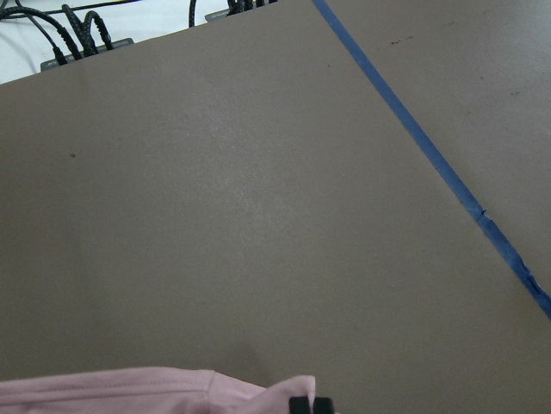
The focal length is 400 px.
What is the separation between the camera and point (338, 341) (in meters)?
0.212

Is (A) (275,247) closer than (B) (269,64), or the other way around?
(A) (275,247)

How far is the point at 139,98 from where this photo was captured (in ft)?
0.914

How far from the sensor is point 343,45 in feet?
1.029

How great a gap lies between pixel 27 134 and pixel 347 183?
0.694 ft

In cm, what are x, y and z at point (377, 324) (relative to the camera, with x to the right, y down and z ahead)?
(5.5, 6.5, 21.8)

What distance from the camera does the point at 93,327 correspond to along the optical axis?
8.19 inches

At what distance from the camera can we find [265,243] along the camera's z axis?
0.772 ft

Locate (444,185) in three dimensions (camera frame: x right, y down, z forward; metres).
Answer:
(0.110, -0.013, 0.261)

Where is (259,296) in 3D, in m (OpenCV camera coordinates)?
(-0.009, 0.050, 0.220)

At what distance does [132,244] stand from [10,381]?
87 millimetres

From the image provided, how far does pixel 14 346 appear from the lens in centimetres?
20.2

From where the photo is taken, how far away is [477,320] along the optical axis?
0.222 m

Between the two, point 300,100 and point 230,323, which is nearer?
point 230,323

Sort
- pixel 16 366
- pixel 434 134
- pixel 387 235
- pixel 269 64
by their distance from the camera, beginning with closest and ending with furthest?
1. pixel 16 366
2. pixel 387 235
3. pixel 434 134
4. pixel 269 64

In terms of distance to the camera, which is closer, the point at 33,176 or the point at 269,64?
the point at 33,176

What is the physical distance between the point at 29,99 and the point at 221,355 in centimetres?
21.7

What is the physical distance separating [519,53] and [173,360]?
0.342 meters

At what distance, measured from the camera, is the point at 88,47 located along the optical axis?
0.320 meters

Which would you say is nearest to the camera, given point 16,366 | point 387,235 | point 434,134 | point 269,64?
point 16,366

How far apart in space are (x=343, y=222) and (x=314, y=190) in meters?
0.028

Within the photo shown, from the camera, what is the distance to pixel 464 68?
31.0cm

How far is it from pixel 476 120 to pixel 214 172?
0.627 feet
